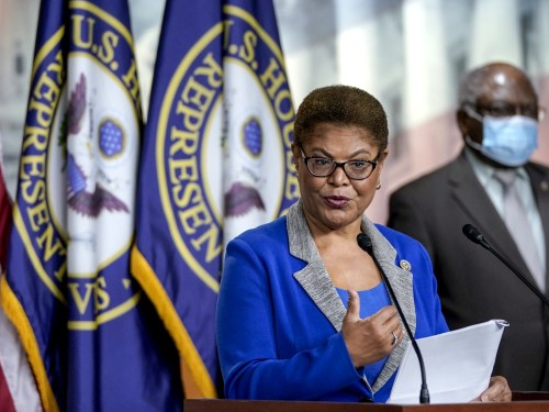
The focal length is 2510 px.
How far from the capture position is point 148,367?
8.72 metres

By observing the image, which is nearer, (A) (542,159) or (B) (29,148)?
(B) (29,148)

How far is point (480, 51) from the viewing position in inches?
417

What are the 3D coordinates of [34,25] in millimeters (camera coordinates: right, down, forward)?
(-923, -693, 9640)

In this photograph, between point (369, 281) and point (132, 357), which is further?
point (132, 357)

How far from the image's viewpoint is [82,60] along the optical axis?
8.65 meters

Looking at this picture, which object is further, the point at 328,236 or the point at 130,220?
the point at 130,220

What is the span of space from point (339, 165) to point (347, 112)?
11cm

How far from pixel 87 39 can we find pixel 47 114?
30cm

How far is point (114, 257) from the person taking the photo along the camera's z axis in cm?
859

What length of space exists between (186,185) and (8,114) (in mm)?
1098

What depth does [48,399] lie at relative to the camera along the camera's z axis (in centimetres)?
861

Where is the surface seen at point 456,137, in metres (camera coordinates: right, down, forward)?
(0.76, -0.29, 10.56)

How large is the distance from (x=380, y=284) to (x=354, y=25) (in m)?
5.11

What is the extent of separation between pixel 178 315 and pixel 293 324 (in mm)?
3562

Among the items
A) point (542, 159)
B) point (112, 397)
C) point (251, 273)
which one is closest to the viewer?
point (251, 273)

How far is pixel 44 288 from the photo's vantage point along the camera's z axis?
8.60 meters

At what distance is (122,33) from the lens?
8.82 meters

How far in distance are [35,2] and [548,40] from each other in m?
2.36

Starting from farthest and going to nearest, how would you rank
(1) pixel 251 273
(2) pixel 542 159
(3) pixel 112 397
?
1. (2) pixel 542 159
2. (3) pixel 112 397
3. (1) pixel 251 273

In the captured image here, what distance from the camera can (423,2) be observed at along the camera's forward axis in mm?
10526

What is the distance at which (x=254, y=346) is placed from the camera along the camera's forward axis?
4.98 meters

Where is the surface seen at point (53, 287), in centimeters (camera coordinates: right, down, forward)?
(-76, 28, 866)
